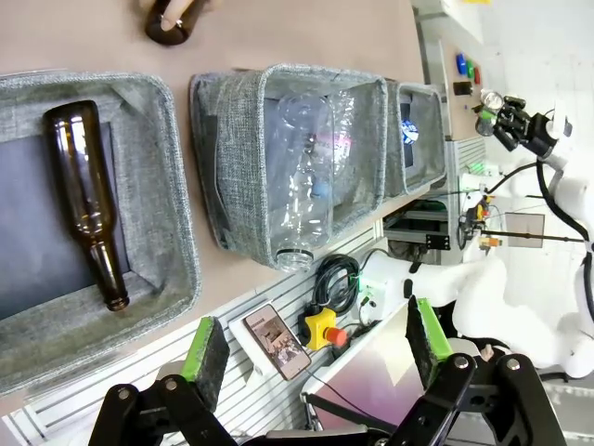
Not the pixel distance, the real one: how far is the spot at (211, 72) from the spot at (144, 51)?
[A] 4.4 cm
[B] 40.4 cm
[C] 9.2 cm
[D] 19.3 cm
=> [C] 9.2 cm
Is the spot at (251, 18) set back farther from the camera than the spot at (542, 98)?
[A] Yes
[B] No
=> [B] No
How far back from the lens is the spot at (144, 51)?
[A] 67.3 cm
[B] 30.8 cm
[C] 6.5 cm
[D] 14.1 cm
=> [B] 30.8 cm
